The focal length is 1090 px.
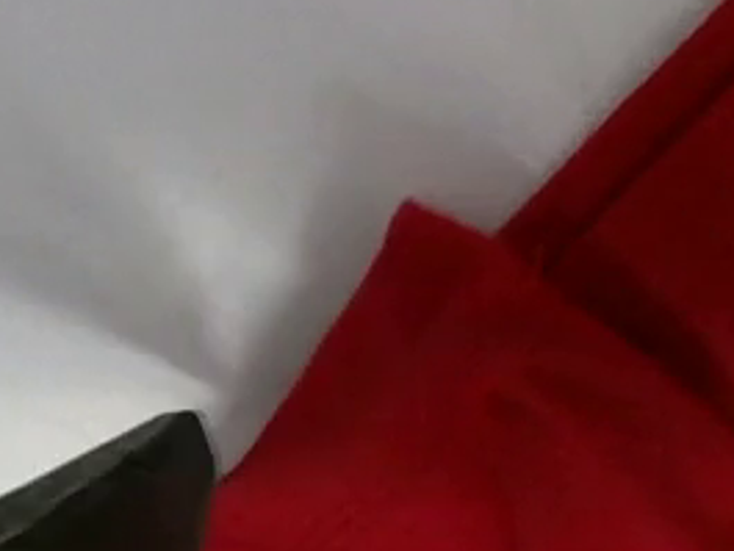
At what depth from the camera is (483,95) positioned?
0.135m

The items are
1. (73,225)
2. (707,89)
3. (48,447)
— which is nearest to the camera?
(707,89)

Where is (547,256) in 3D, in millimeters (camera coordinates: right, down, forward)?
(25, -3, 147)

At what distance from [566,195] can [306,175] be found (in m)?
0.034

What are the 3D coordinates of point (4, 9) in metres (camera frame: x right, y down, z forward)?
(-0.042, -0.031, 0.136)

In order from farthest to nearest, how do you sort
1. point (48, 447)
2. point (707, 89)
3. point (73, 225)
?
point (48, 447) → point (73, 225) → point (707, 89)

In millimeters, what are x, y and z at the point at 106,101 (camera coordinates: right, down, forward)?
(-31, -21, 141)

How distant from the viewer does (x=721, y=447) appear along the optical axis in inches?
6.21

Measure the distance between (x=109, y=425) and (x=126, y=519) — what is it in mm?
48

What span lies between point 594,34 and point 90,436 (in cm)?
9.9

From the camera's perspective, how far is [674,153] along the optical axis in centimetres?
13.6

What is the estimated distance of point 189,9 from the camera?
0.133 meters

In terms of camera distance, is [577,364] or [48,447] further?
[48,447]

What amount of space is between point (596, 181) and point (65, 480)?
2.89 inches

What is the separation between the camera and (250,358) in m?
0.163

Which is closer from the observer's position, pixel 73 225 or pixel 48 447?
pixel 73 225

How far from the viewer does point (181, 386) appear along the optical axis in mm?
167

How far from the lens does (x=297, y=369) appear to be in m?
0.163

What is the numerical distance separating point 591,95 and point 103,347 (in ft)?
0.260

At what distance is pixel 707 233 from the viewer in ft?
0.466

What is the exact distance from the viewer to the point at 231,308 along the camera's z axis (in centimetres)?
15.8
